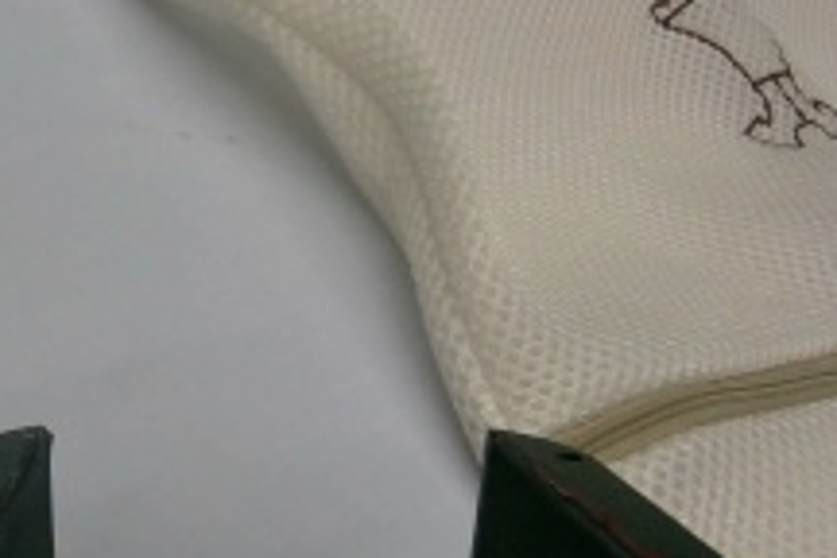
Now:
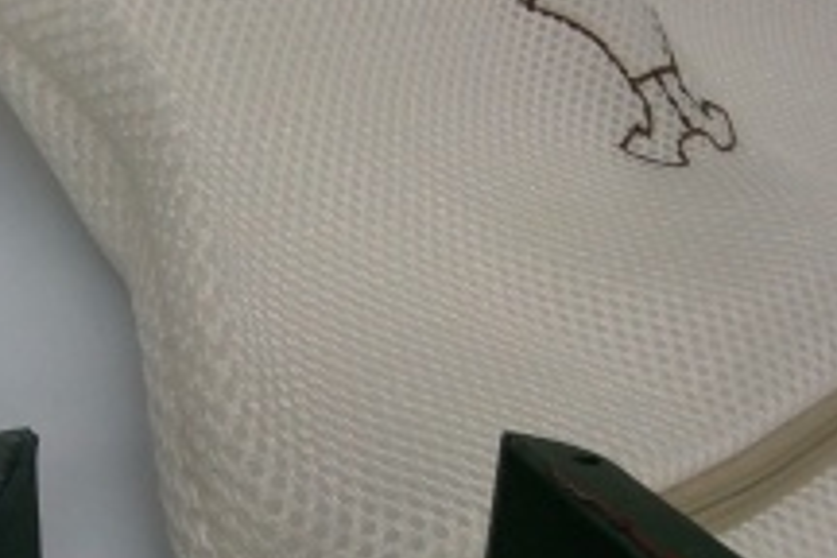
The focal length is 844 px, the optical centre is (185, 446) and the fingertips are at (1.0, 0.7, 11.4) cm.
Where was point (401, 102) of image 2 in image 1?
[564, 93]
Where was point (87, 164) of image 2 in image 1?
[357, 121]
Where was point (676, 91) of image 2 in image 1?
[791, 90]
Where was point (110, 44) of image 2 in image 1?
[379, 29]
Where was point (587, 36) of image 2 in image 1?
[714, 48]
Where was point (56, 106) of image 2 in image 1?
[331, 77]
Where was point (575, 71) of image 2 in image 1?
[705, 75]
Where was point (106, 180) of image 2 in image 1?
[373, 131]
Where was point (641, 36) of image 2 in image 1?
[759, 48]
